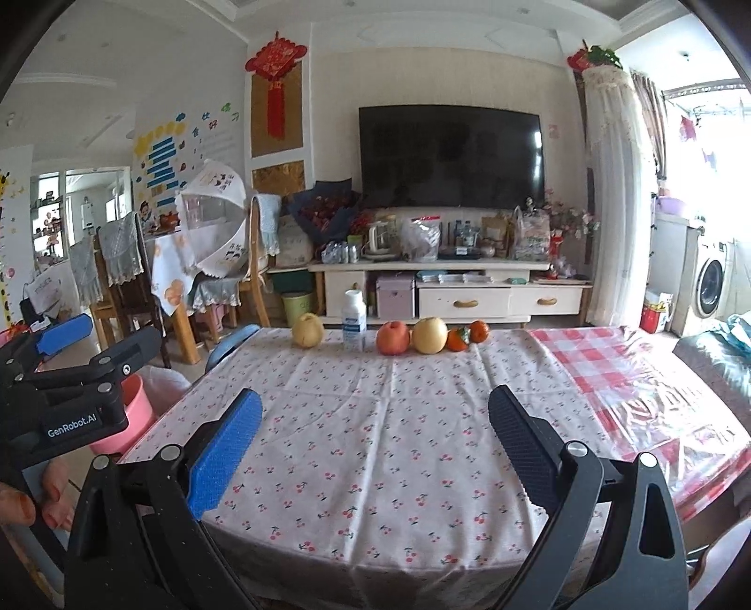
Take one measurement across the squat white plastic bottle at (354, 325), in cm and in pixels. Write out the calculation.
Actual span ≈ 14.0 cm
Opposite edges: (354, 290), (354, 351)
Span in pixels = 351 - 290 = 61 px
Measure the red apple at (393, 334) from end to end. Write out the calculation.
Actual span ≈ 7.3 cm
Opposite edges: (393, 321), (393, 355)
Span in pixels = 355 - 321 = 34 px
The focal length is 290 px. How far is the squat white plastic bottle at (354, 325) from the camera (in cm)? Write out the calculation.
Distance = focal length * actual span / span in pixels = 290 * 14.0 / 61 = 66.6 cm
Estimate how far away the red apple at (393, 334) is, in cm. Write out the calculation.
Distance = focal length * actual span / span in pixels = 290 * 7.3 / 34 = 62.3 cm
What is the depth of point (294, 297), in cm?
178.0
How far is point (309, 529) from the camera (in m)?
0.246
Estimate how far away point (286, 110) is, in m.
1.593
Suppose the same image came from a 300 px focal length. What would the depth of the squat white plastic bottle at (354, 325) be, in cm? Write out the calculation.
Distance = focal length * actual span / span in pixels = 300 * 14.0 / 61 = 68.9 cm
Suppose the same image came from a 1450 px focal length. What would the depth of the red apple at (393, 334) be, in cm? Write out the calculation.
Distance = focal length * actual span / span in pixels = 1450 * 7.3 / 34 = 311.3 cm
